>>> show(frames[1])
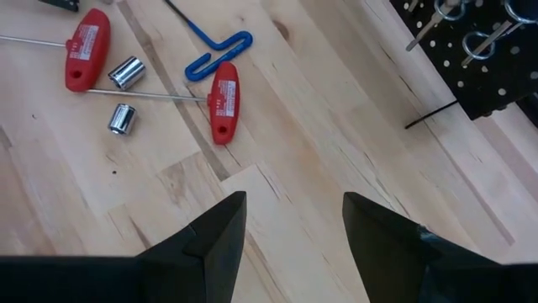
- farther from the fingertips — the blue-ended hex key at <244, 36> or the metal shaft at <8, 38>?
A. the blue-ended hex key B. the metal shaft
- B. the metal shaft
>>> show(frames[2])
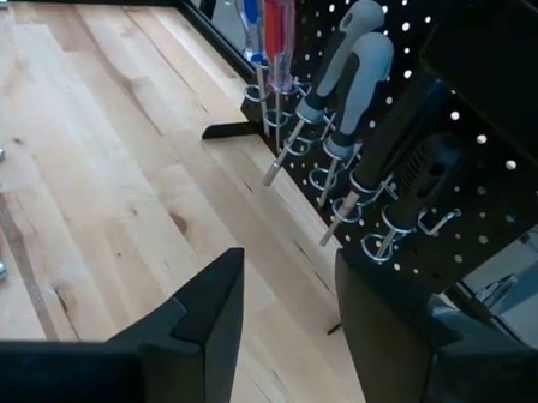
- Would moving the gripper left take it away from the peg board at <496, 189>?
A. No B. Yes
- B. Yes
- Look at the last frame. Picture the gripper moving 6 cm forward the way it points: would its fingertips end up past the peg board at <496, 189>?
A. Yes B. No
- B. No
